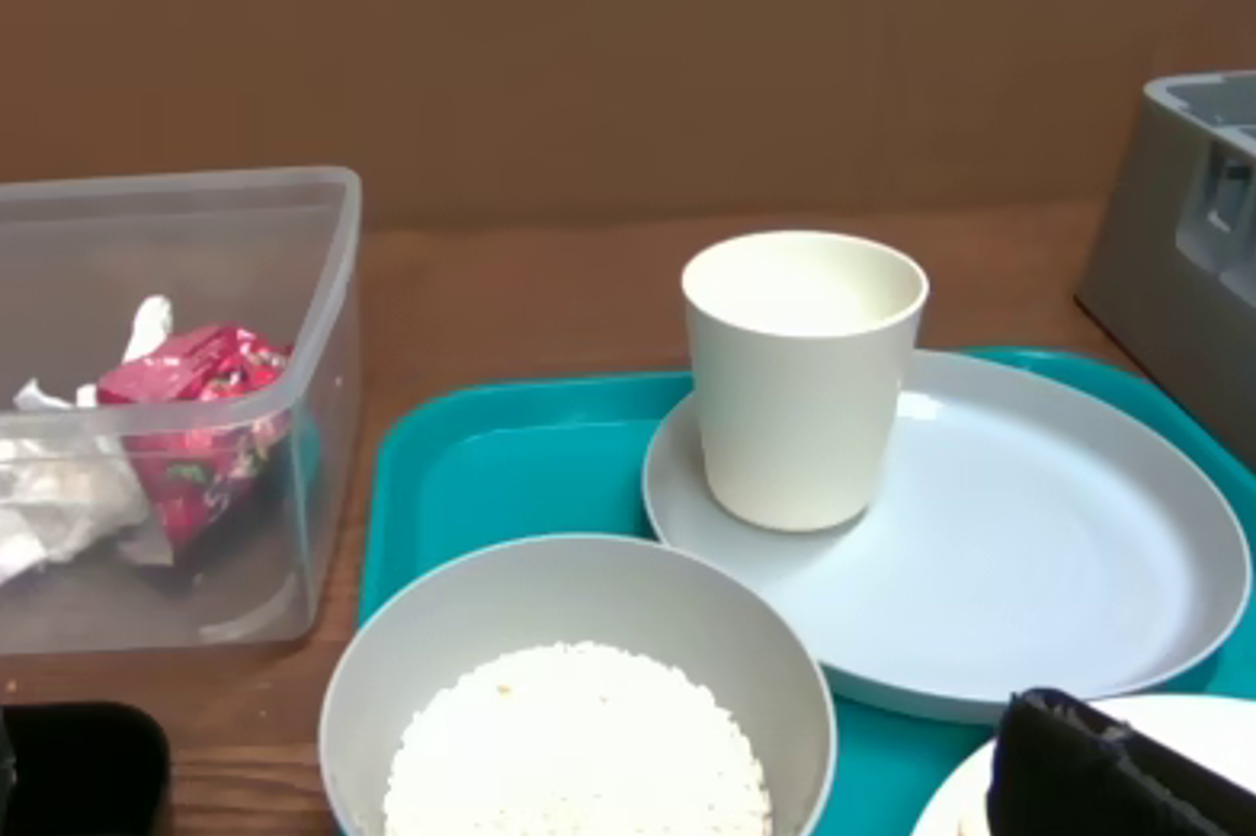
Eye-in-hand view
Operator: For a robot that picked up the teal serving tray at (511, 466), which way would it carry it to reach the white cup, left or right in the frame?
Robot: right
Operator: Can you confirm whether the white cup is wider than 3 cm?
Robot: Yep.
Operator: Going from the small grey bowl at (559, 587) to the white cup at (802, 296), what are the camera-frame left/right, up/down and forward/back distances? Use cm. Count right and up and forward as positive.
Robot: [+8.8, +8.8, +6.1]
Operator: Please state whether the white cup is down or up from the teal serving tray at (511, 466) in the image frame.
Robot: up
